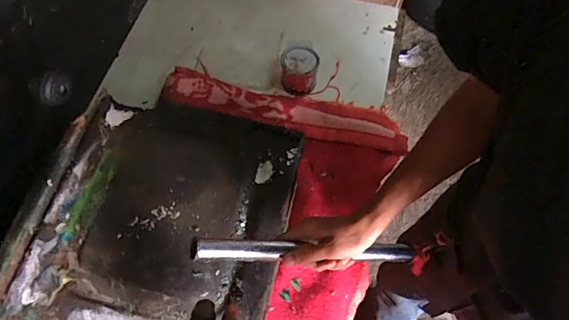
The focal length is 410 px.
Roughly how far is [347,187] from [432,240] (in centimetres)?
18.9

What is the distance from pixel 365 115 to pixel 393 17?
0.28 metres

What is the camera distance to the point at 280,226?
2.049 ft

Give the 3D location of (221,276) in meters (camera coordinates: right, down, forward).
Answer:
(-0.091, 0.168, 0.592)

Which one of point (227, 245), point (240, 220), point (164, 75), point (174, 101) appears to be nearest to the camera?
point (227, 245)

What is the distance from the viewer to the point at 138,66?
83.7cm

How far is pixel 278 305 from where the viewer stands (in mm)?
634

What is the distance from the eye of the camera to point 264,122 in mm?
740

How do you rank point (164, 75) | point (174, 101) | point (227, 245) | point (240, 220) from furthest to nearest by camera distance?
1. point (164, 75)
2. point (174, 101)
3. point (240, 220)
4. point (227, 245)

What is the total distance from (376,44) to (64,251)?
70.6 cm

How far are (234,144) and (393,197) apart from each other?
0.30m

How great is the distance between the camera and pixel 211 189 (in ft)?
2.15

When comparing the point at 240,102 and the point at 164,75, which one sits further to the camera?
the point at 164,75

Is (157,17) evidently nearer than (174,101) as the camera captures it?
No

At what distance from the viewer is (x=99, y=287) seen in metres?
0.58

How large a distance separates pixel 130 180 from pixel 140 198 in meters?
0.04

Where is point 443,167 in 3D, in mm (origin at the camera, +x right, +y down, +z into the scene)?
(200, 9, 514)

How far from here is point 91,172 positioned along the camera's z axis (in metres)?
0.65

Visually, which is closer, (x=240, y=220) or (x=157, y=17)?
(x=240, y=220)

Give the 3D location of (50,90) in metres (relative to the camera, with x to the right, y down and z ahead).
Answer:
(-0.378, -0.112, 0.661)

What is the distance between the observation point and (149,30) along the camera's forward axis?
0.86m

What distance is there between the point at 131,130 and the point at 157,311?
299mm

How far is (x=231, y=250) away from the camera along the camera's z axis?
47.6 centimetres
